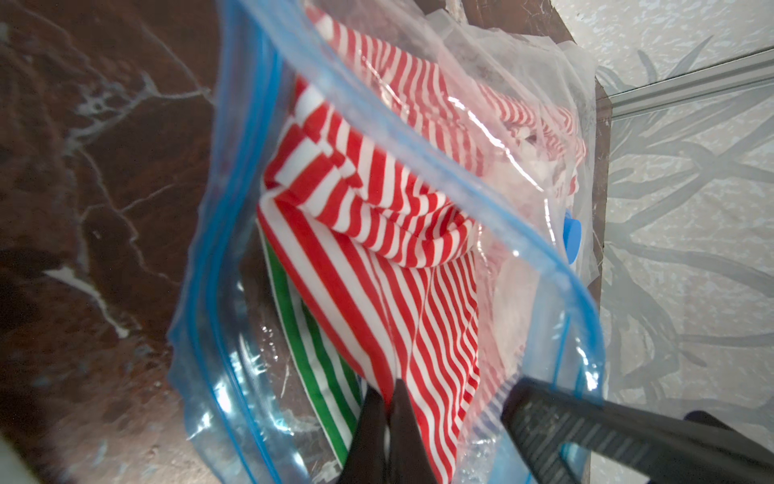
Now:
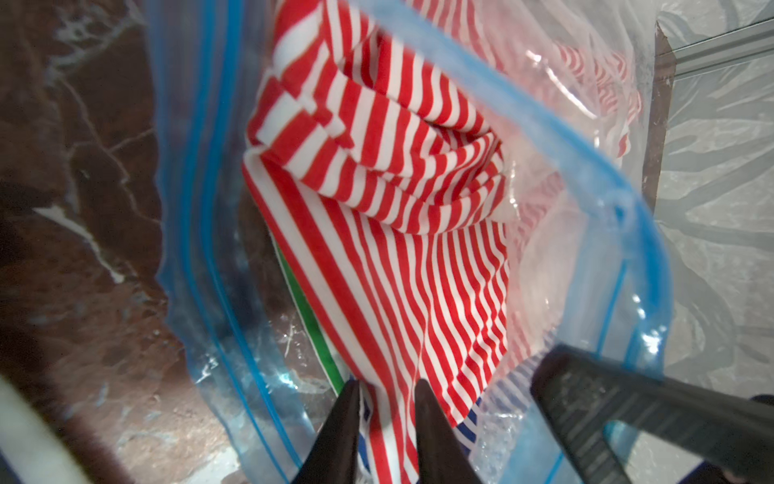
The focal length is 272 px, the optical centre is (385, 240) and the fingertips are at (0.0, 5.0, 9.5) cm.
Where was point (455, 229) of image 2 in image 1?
[446, 262]
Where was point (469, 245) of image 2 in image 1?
[459, 276]
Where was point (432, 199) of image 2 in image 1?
[424, 234]
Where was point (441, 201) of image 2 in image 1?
[431, 236]
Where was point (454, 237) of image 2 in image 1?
[446, 269]
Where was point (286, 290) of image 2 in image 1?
[281, 335]
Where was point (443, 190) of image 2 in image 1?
[432, 226]
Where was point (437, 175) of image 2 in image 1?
[429, 212]
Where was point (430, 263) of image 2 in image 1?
[431, 294]
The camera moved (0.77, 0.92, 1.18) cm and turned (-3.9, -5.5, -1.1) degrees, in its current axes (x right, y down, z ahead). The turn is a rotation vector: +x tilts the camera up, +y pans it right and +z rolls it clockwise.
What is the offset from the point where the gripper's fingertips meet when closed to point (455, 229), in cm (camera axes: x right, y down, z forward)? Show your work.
Match in image 1: (446, 262)
Lens distortion: small, but non-square pixels can throw off triangulation
Depth by eye: about 15.9 cm
Right of the camera = (x - centre x) * depth / focal length = (455 - 385) * 15.9 / 272 = 4.1 cm
Down from the camera = (y - centre y) * depth / focal length = (229 - 240) * 15.9 / 272 = -0.6 cm
Offset = (right, down, depth) - fingertips = (4.1, -0.6, 15.9) - (0.0, 5.0, 9.5) = (4.1, -5.6, 6.4) cm
Would closing now pinch that exact spot? no
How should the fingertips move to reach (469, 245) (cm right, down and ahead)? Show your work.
Match in image 1: (459, 276)
Lens distortion: small, but non-square pixels can throw off triangulation
Depth by eye: about 17.1 cm
Right of the camera = (x - centre x) * depth / focal length = (469 - 385) * 17.1 / 272 = 5.3 cm
Down from the camera = (y - centre y) * depth / focal length = (245 - 240) * 17.1 / 272 = 0.3 cm
Offset = (right, down, depth) - fingertips = (5.3, 0.3, 17.1) - (0.0, 5.0, 9.5) = (5.3, -4.7, 7.6) cm
Would closing now pinch that exact spot? no
